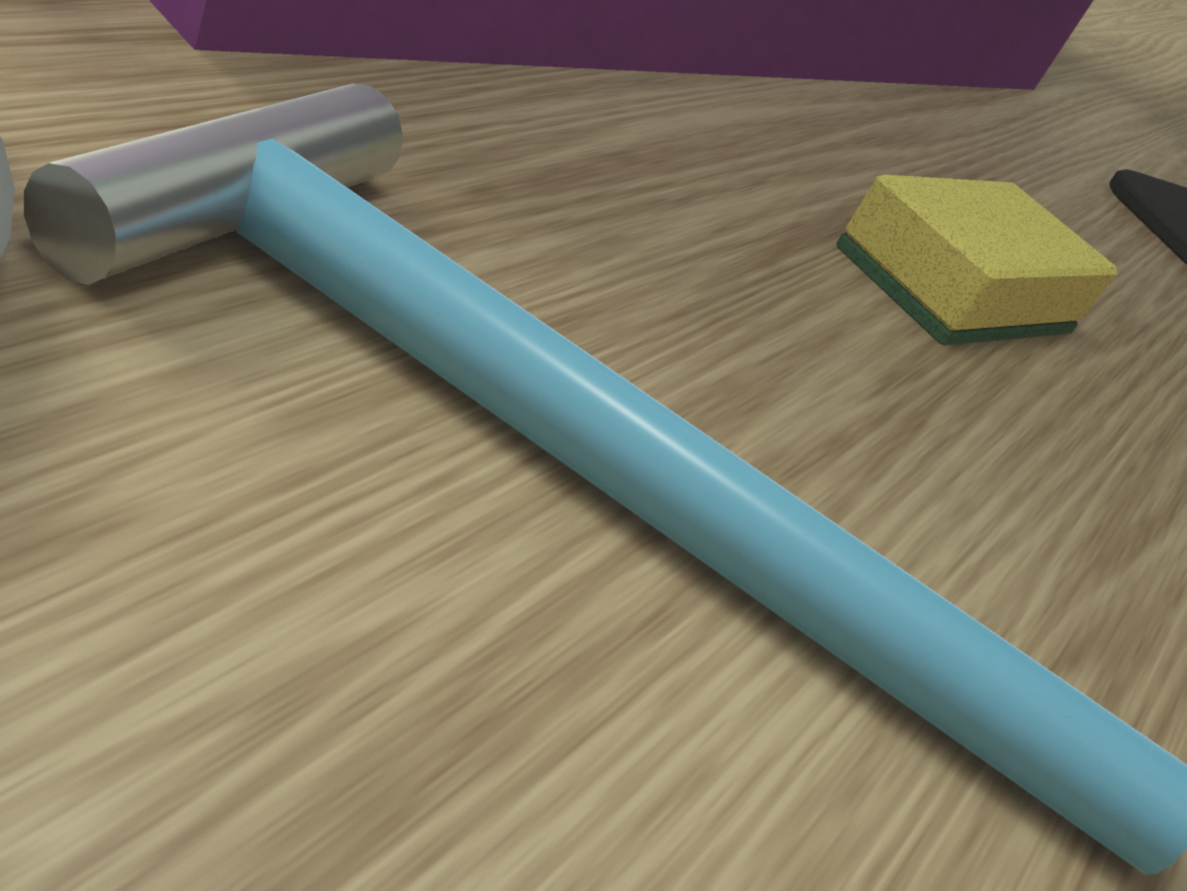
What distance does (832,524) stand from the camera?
0.29m

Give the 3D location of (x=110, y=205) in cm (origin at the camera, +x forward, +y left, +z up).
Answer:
(27.0, 10.3, 5.1)

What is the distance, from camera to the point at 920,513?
0.36m

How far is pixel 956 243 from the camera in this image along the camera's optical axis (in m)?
0.44

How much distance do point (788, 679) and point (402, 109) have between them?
237 mm

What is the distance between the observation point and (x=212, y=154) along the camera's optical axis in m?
0.30

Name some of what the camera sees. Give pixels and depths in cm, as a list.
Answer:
- sponge (973, 258): 43.9 cm

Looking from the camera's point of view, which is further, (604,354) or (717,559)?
(604,354)

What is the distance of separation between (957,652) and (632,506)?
79 mm

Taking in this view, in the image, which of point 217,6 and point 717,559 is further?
point 217,6

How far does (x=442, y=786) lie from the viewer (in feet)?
0.73

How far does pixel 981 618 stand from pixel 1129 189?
44.8 centimetres

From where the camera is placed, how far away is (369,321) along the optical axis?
1.010ft

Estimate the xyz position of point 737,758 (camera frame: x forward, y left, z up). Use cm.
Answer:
(25.6, -2.9, -6.3)

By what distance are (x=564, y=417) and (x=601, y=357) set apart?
63 mm

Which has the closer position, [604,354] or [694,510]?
[694,510]

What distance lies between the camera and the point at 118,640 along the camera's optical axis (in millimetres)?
217

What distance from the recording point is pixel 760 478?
0.951 ft
